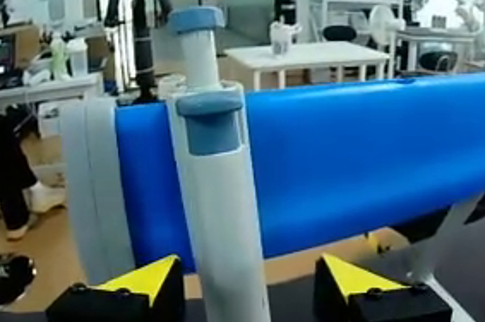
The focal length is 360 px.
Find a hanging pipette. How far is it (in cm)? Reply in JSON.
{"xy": [216, 209], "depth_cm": 10.7}
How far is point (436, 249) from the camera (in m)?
0.324
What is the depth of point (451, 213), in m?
0.296
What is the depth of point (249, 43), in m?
5.854
